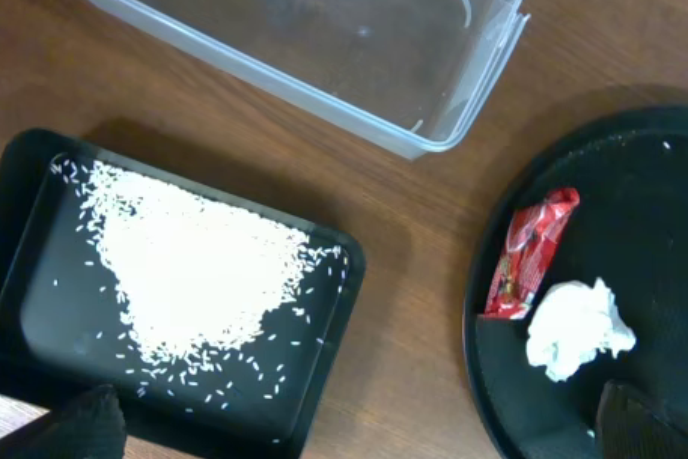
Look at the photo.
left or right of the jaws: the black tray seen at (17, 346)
left
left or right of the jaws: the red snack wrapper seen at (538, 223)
right
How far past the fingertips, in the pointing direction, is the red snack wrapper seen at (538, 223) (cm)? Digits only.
26.6
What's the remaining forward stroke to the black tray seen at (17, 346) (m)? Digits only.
0.225
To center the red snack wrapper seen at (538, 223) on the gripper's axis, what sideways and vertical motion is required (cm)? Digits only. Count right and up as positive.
13.1, -8.1
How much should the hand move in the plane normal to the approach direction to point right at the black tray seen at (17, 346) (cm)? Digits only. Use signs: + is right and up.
-26.6, -16.7
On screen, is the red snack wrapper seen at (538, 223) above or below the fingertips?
above
